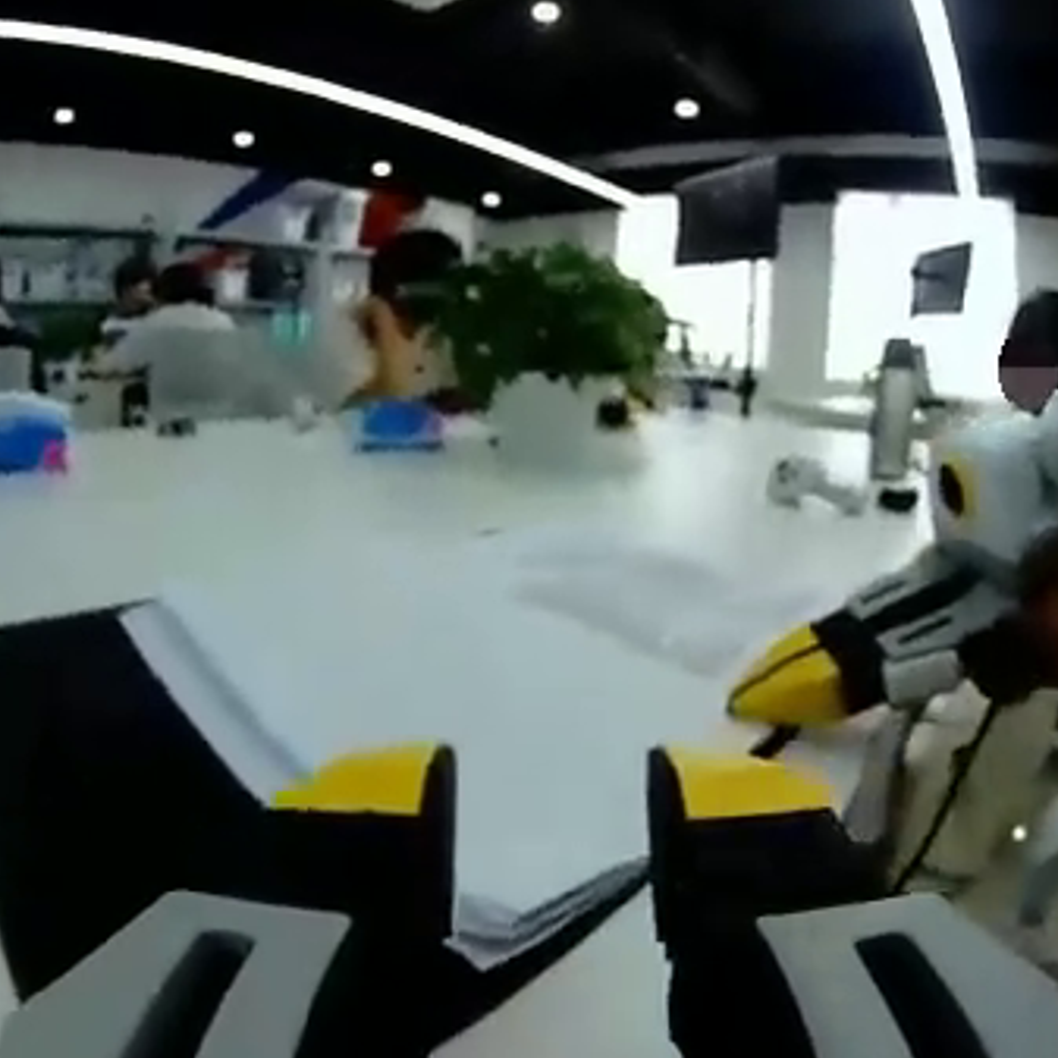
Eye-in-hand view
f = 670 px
Would a 5 inches gap between the fingers be too small for the green plant @ (554, 315)?
A) Yes B) No
A) Yes
Quick one: in the image, is the green plant @ (554, 315) right of the tissue box @ (23, 428) or left of it?
A) right B) left
A) right
